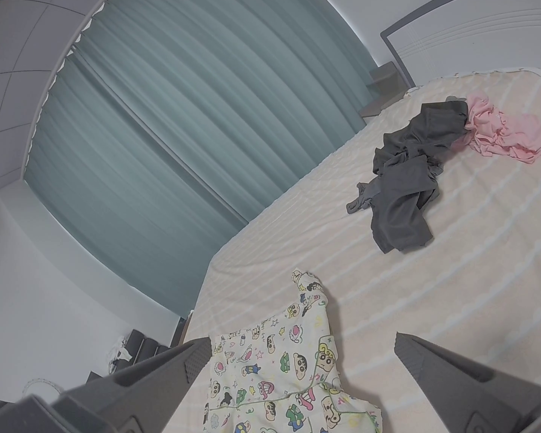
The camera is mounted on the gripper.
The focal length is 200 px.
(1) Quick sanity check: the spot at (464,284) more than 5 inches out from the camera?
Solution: yes
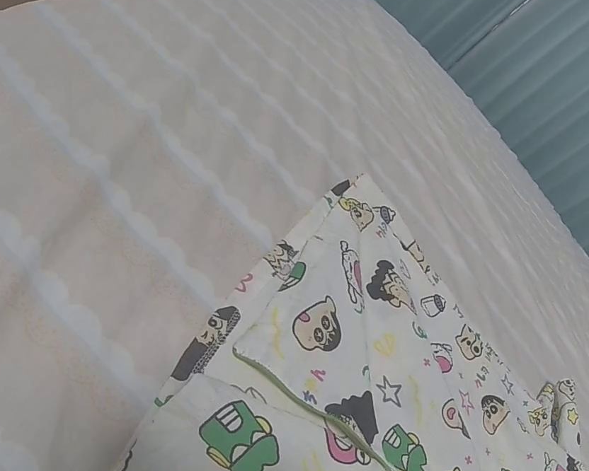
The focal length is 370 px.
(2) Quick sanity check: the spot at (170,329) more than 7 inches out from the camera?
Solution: yes
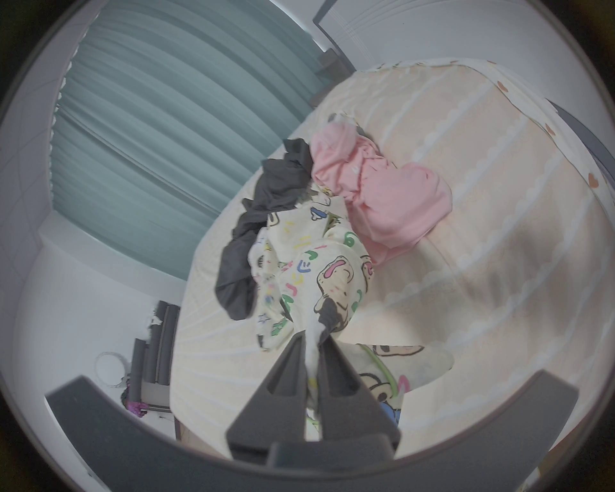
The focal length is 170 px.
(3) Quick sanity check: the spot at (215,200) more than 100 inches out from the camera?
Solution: no
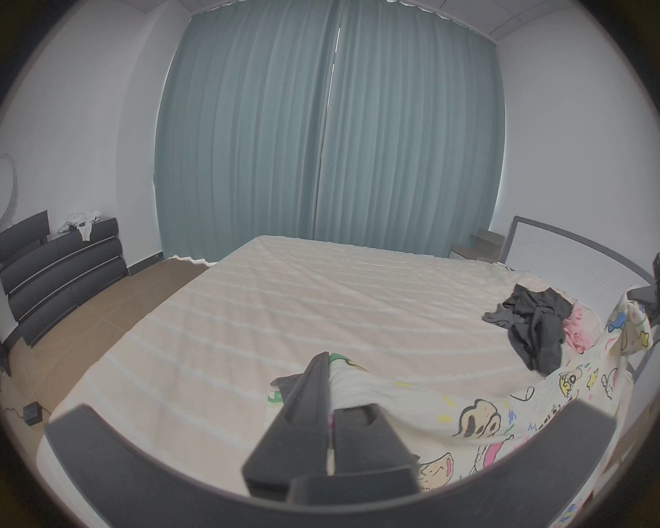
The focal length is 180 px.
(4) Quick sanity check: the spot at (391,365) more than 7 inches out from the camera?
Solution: yes
